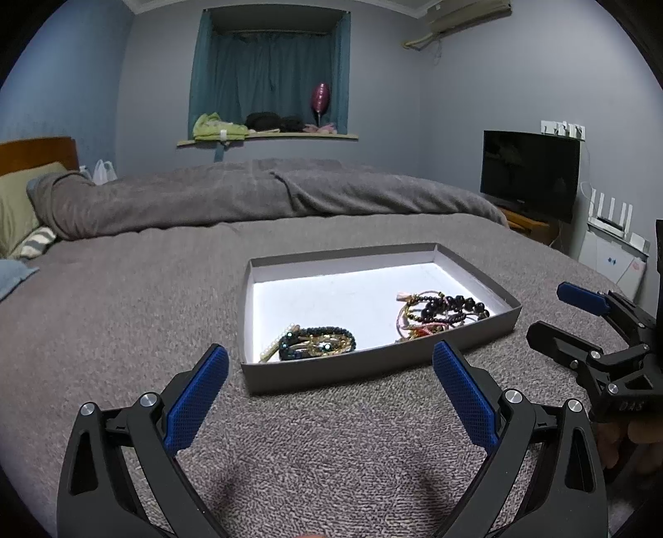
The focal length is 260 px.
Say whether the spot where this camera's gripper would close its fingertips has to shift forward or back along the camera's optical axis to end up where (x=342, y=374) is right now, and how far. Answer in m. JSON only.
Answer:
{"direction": "forward", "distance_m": 0.058}

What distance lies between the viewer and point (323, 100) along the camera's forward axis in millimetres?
2248

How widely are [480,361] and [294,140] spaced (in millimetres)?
2249

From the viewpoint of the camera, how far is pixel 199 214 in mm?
619

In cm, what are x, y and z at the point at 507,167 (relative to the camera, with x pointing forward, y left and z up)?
(117.9, -106.7, 64.2)

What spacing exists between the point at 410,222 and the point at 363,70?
2127 mm

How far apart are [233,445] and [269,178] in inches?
27.95

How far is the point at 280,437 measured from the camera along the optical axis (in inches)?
5.69

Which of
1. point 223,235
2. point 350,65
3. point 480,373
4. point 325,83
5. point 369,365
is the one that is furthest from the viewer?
point 325,83

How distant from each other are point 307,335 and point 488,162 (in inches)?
66.67

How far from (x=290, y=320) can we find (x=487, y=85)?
2.189 m

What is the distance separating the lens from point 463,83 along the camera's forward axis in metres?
1.485

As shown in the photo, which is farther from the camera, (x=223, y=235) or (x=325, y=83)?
(x=325, y=83)

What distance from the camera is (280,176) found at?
700 mm

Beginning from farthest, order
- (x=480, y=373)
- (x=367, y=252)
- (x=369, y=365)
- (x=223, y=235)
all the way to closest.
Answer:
(x=223, y=235), (x=367, y=252), (x=369, y=365), (x=480, y=373)

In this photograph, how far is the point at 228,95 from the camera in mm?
2037

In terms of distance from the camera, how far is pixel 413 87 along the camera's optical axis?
6.497 ft

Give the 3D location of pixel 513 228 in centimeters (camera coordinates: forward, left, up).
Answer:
(107.6, -95.2, 23.6)

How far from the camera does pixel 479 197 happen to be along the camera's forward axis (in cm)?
78.3

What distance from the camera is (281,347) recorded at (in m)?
0.219

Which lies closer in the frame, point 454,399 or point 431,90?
point 454,399

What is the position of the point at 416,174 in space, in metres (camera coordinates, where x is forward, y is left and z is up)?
(2.412, -0.878, 1.036)

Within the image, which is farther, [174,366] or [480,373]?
[174,366]

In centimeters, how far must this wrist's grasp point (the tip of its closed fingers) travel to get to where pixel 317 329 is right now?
11.9

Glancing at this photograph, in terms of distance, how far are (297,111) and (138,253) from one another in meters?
2.571

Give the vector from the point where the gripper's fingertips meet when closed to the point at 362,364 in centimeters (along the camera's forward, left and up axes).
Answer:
(5.8, -2.4, -3.6)

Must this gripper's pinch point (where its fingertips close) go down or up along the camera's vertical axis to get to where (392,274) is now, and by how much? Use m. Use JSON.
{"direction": "up", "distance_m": 0.034}
